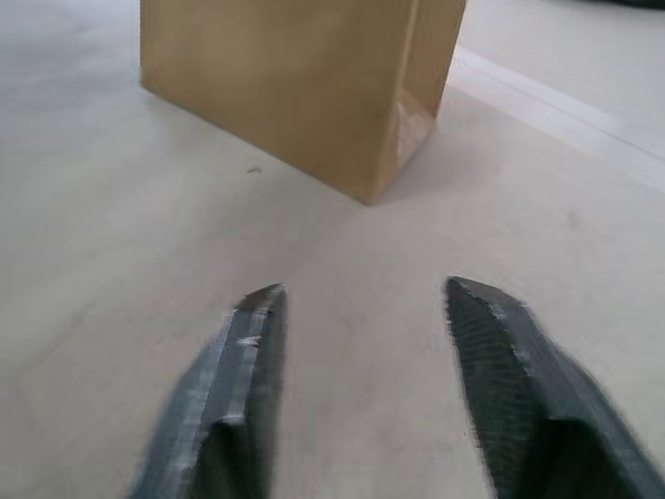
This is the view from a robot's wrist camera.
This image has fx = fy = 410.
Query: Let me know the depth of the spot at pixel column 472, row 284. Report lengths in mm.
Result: around 95 millimeters
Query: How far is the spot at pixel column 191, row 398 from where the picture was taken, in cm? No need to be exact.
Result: around 6 centimeters
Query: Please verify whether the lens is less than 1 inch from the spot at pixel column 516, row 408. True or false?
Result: false
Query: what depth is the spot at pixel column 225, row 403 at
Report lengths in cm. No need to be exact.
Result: around 6 centimeters
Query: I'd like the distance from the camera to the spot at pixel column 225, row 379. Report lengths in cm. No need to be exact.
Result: around 6 centimeters
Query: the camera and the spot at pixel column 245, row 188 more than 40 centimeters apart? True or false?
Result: false
